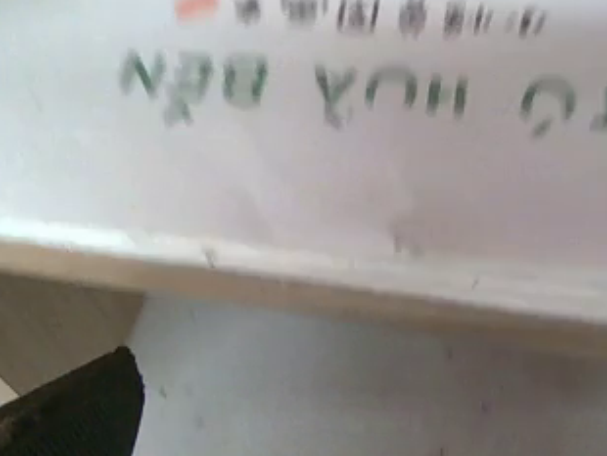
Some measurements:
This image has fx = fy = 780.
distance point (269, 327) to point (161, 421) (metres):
0.046
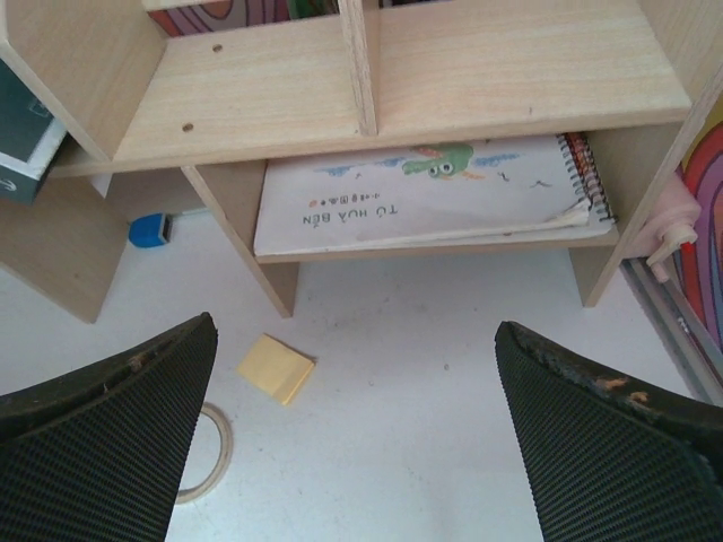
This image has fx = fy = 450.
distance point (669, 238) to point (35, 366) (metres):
0.712
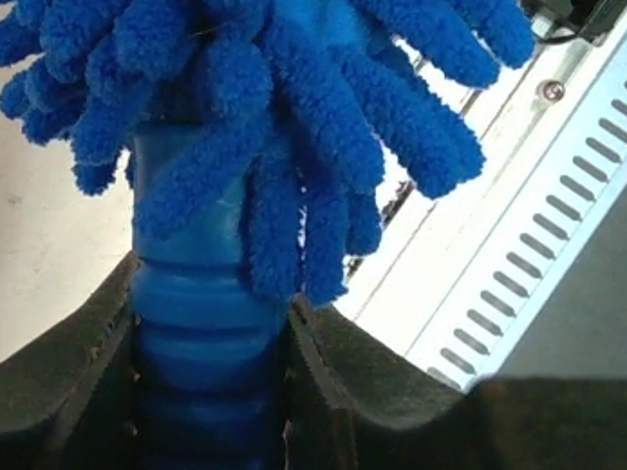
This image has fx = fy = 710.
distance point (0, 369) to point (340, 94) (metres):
0.057
